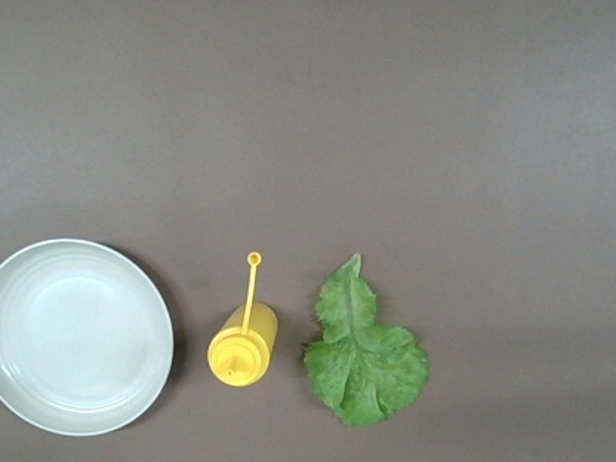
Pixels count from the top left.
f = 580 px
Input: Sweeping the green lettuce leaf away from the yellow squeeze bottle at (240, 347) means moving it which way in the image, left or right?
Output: Right.
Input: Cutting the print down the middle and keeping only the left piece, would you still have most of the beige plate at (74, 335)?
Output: Yes.
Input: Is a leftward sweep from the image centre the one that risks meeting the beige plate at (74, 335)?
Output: Yes.
